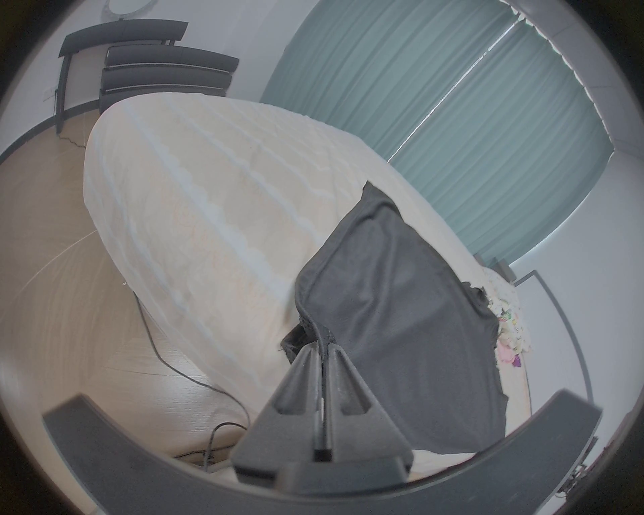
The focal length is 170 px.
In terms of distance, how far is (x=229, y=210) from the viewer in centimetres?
14.1

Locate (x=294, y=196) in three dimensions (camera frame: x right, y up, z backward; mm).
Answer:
(-32, 76, -206)

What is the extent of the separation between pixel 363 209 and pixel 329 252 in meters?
0.137

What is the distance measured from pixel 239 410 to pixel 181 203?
495mm

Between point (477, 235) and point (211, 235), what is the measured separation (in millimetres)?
2131

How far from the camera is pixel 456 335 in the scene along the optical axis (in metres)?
0.219

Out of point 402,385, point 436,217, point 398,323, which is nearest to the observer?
point 402,385

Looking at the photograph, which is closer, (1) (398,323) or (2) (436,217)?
(1) (398,323)

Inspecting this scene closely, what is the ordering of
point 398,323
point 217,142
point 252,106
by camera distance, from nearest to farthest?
point 398,323 < point 217,142 < point 252,106

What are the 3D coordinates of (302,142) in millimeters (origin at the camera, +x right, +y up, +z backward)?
(-42, 264, -356)

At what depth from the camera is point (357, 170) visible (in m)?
0.444

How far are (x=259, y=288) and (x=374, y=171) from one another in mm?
617

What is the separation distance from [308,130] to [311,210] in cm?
42.8

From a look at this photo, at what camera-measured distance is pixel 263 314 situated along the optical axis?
117 millimetres

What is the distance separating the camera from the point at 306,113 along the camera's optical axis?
1.540 metres

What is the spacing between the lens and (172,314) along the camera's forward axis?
0.442 ft

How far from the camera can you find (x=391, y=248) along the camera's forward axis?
0.235 metres

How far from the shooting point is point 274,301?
124mm

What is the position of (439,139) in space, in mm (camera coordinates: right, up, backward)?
(1035, 1027, -1145)

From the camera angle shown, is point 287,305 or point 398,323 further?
point 398,323

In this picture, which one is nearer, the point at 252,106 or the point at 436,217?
the point at 252,106

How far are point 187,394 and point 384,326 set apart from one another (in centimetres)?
48.5

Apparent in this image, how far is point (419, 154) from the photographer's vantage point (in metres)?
1.292
